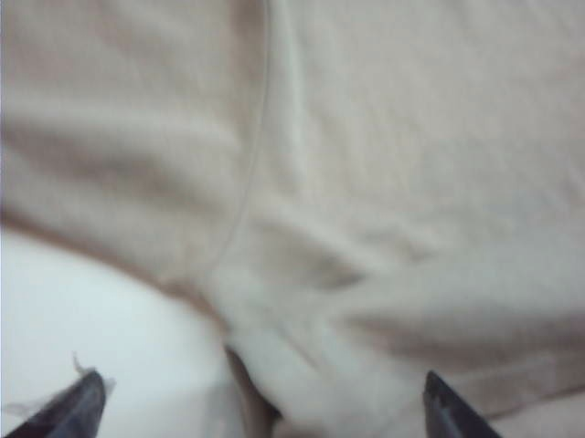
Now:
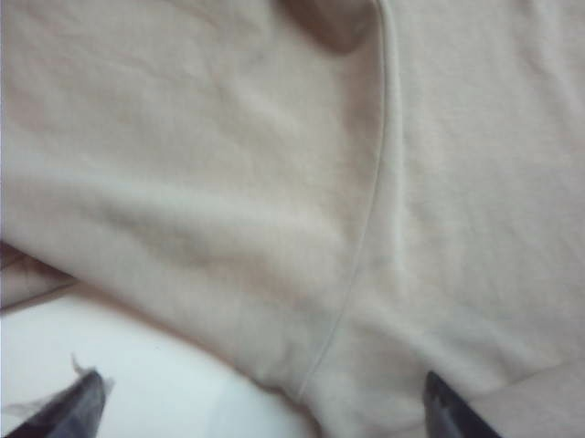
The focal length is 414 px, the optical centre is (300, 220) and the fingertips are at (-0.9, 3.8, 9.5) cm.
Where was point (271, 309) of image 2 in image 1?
[170, 215]
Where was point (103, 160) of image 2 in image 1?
out of view
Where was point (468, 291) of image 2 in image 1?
[373, 186]
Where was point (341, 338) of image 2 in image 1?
[239, 238]
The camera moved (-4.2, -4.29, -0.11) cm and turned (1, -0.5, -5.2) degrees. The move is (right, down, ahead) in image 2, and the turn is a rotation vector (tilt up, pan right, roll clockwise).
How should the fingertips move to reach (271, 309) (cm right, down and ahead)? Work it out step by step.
Match in image 1: (170, 215)
Lens distortion: small
With the camera's turn undone = (170, 215) rotated by (-1, 0.5, 5.2) degrees = (175, 211)
Shift in y = 211 − 309 = -98 px
Pixels from centre = 211 − 220 = -9 px
Depth = (focal length × move down − pixels from centre × move ahead) / shift = (414 × (-4.29) − (-9) × (-0.11)) / (-98) = (-1776.06 − 0.99) / (-98) = -1777.05 / (-98) = 18.1 cm
Right of the camera = (x − centre x) × depth / focal length = (271 − 300) × 18.1 / 414 = -1.3 cm
Down from the camera = (y − centre y) × depth / focal length = (309 − 220) × 18.1 / 414 = 3.9 cm
Offset = (right, down, depth) − fingertips = (-1.3, 3.9, 18.1) − (-0.9, 3.8, 9.5) = (-0.4, 0.1, 8.6) cm
Between the fingers? no
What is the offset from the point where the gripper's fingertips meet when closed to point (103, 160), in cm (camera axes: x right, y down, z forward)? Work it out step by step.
Match in image 1: out of view, so can't triangulate
Depth ≈ 17.6 cm
Right of the camera = (x − centre x) × depth / focal length = (103 − 300) × 17.6 / 414 = -8.4 cm
Down from the camera = (y − centre y) × depth / focal length = (160 − 220) × 17.6 / 414 = -2.6 cm
Offset = (right, down, depth) − fingertips = (-8.4, -2.6, 17.6) − (-0.9, 3.8, 9.5) = (-7.5, -6.4, 8.1) cm
Between the fingers? no
